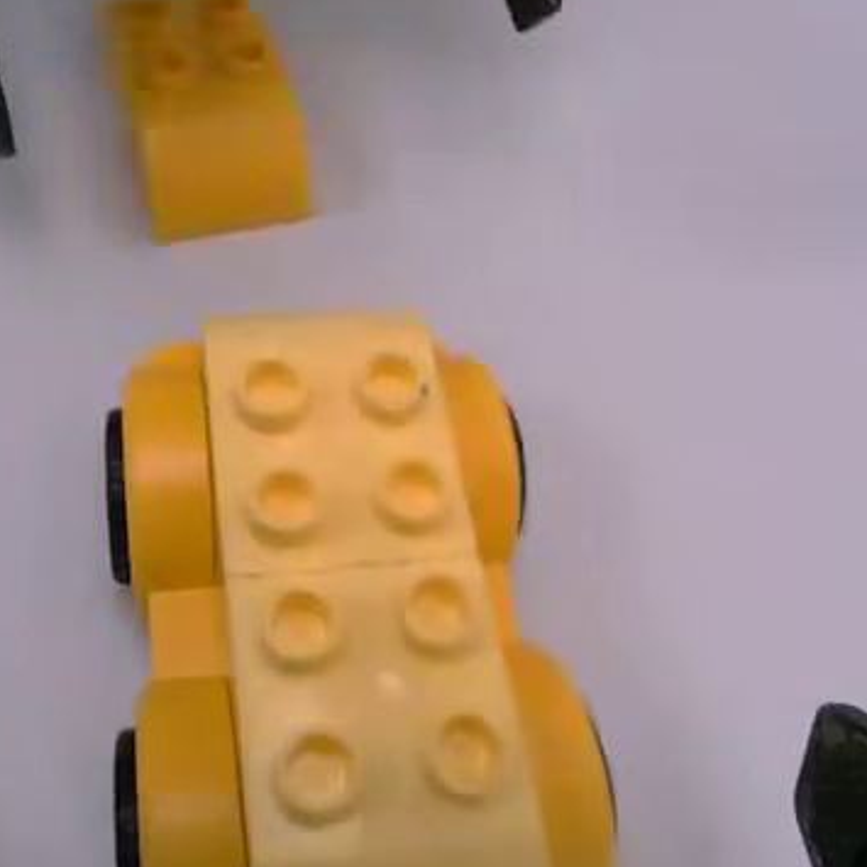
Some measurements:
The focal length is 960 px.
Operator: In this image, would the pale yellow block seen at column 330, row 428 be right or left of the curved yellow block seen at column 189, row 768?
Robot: right
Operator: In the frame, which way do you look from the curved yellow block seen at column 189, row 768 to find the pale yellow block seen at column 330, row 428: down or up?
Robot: up
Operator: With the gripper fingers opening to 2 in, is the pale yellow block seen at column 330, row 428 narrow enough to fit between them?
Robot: yes
